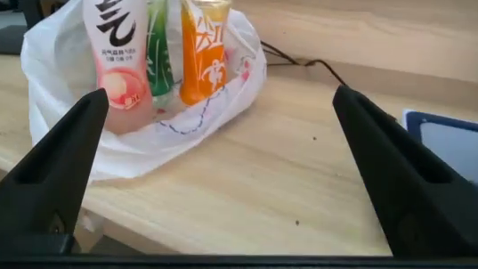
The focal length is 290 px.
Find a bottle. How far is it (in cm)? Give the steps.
Pixel: (115, 5)
Edges: (91, 42), (144, 39)
Size in pixels = sqrt((144 - 91)^2 + (42 - 39)^2) = 53 px
Physical size: about 5.5 cm
Depth = focal length * physical size / size in pixels = 290 * 5.5 / 53 = 30.1 cm
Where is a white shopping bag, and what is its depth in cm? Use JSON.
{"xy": [57, 60], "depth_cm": 34.4}
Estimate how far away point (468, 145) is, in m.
0.248
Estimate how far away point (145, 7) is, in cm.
30.6
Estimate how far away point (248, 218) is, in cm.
25.3
